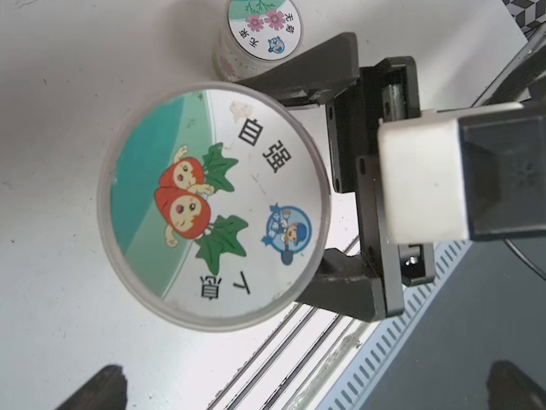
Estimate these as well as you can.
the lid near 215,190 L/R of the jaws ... left
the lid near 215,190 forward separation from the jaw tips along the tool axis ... 60 mm
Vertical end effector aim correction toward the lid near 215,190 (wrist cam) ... up
